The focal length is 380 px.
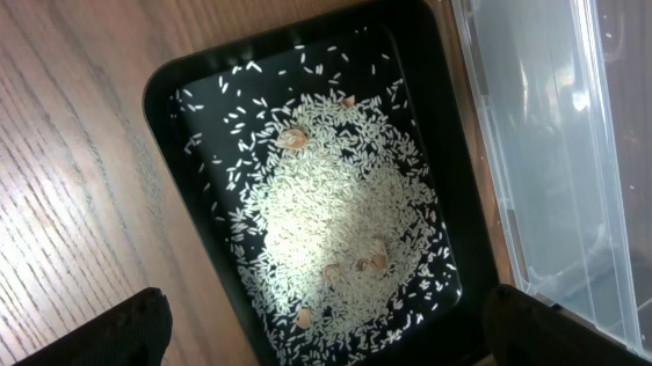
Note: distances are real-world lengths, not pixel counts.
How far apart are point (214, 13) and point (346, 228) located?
6.88 inches

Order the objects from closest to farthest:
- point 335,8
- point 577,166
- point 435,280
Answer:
point 335,8 → point 435,280 → point 577,166

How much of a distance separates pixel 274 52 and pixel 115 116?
107 millimetres

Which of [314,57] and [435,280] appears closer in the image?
[314,57]

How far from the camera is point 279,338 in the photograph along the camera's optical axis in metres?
0.286

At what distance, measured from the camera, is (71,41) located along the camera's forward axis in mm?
214

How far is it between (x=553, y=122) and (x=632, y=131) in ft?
0.395

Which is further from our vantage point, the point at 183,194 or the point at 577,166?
the point at 577,166

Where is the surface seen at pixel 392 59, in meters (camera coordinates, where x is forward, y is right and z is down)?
(0.280, 0.050, -0.093)

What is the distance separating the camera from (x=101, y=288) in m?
0.242

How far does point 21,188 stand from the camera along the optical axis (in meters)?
0.219

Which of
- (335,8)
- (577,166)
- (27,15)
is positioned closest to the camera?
(27,15)

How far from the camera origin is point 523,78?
0.317m

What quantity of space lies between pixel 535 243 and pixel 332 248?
204 mm

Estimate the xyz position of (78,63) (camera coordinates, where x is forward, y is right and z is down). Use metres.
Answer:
(0.217, -0.146, -0.071)

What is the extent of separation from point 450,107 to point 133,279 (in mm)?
245

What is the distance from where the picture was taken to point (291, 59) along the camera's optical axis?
0.836ft

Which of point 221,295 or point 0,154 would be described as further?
point 221,295

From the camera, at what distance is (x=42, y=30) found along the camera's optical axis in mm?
209

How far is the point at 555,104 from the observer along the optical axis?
0.332 m

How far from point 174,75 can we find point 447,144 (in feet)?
0.635

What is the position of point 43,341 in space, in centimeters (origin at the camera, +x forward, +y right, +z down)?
(23.4, -17.6, 9.9)

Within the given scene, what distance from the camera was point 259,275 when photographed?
272 millimetres
